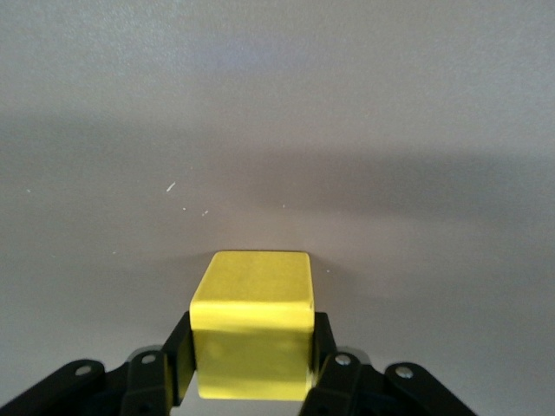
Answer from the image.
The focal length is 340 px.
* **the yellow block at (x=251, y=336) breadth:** 5 cm
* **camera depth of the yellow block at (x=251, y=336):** 13 cm
